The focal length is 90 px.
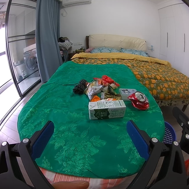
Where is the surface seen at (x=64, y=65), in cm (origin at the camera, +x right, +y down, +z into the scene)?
(-28.0, -27.4, 77.2)

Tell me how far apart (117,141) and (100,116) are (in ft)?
0.323

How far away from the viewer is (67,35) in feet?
7.151

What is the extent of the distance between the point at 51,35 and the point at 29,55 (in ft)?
3.199

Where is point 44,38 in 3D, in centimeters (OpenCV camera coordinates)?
(-99.9, -115.7, 134.1)

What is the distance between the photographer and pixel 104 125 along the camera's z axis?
0.271m

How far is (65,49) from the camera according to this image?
2088 mm

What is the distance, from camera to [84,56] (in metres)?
1.223

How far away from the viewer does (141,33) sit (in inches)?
75.42

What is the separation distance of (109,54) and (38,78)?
5.858 ft

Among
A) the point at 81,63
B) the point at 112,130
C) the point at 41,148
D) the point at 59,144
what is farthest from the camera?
the point at 81,63

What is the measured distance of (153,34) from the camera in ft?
6.014

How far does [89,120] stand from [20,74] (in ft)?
9.781

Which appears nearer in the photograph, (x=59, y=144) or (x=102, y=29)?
(x=59, y=144)

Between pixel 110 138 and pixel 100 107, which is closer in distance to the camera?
pixel 110 138

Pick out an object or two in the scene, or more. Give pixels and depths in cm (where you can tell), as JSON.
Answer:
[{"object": "milk carton", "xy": [107, 109], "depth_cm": 27.1}, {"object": "green cloth", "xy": [64, 110], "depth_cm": 33.2}, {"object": "crushed red can", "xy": [139, 100], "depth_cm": 31.0}, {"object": "blue basket", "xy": [169, 133]}]

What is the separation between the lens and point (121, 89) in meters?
0.411

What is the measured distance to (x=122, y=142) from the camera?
21.4cm
